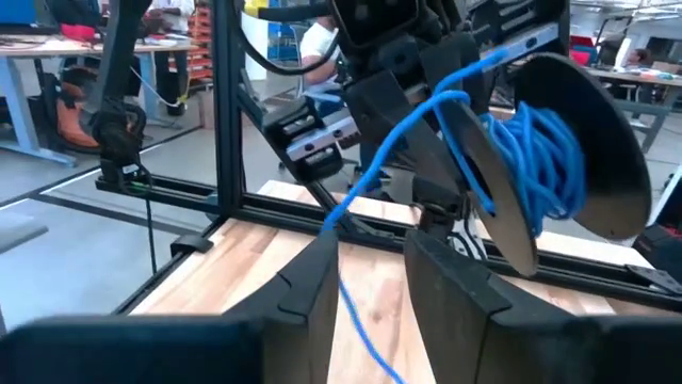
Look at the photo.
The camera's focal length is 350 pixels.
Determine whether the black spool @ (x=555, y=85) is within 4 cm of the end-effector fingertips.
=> No
